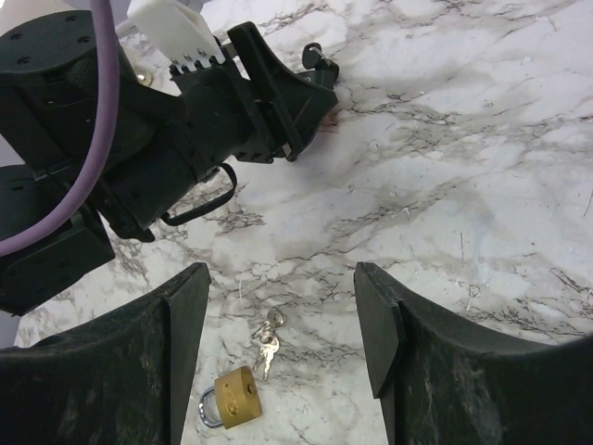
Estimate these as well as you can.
Determine whether the brass padlock is narrower than 10 centimetres.
Options: No | Yes
=> Yes
